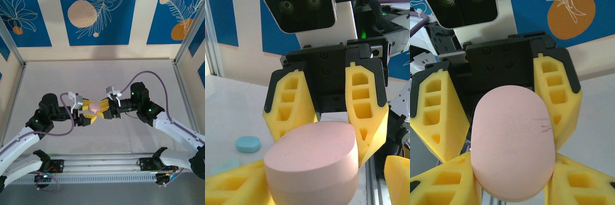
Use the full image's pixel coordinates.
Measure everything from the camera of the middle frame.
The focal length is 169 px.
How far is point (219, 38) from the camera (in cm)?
73.1
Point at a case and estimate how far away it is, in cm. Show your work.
Location: (311, 160)
Endpoints: (264, 163), (358, 163)
Apparent span = 358 - 264 = 94 px
True span ≈ 3.5 cm
Depth = focal length × true span / apparent span = 169 × 3.5 / 94 = 6.3 cm
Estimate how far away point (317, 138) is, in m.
0.073
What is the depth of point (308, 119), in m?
0.126
